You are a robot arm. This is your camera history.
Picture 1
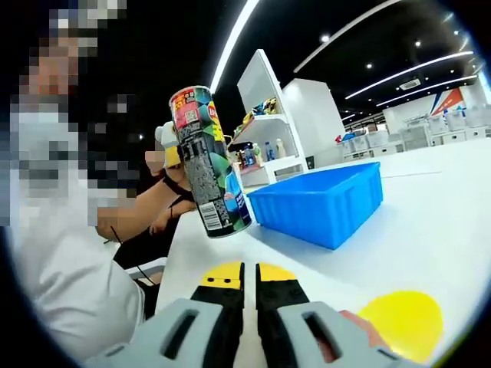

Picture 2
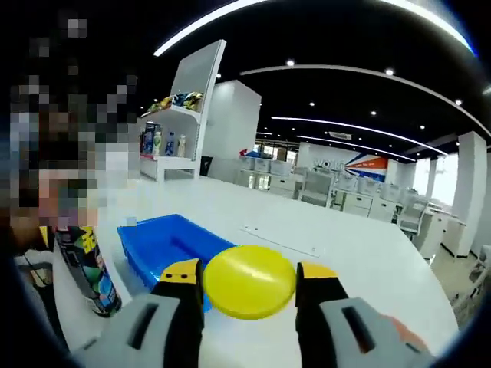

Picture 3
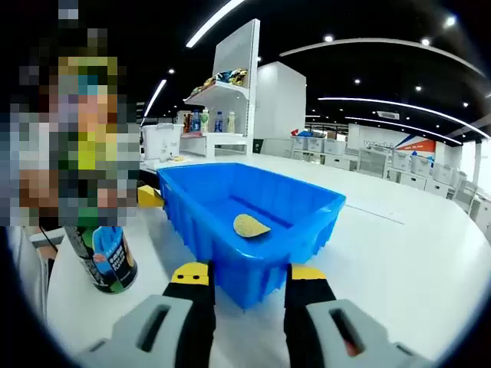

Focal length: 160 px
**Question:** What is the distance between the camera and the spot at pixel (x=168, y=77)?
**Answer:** 3265 millimetres, roughly.

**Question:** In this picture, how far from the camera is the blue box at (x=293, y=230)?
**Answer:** The blue box at (x=293, y=230) sits about 100 millimetres away.

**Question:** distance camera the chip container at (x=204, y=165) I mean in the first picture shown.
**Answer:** I'd say 188 millimetres.

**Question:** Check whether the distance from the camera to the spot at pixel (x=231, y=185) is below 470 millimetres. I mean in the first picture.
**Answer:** yep

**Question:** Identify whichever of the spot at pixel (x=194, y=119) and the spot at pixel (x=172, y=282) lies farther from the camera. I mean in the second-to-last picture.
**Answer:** Looks like the spot at pixel (x=194, y=119).

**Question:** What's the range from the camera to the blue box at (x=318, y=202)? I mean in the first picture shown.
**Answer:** It's roughly 163 millimetres from the lens.

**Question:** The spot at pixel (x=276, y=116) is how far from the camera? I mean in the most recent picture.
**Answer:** The spot at pixel (x=276, y=116) sits about 2731 millimetres away.

